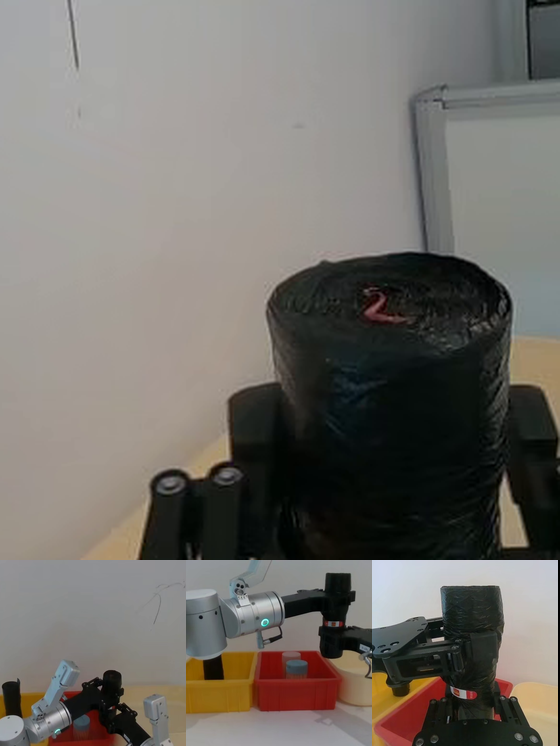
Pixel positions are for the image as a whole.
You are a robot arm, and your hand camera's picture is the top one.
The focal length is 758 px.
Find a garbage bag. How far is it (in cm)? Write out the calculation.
Position in the image: (388, 382)
Edges: (293, 425), (505, 404)
Apparent size = sqrt((505 - 293)**2 + (425 - 404)**2) = 213 px
Real size ~ 4.2 cm
Depth = focal length * real size / apparent size = 758 * 4.2 / 213 = 14.9 cm
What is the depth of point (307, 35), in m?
0.56
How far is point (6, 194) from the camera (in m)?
0.37
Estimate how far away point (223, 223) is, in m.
0.52
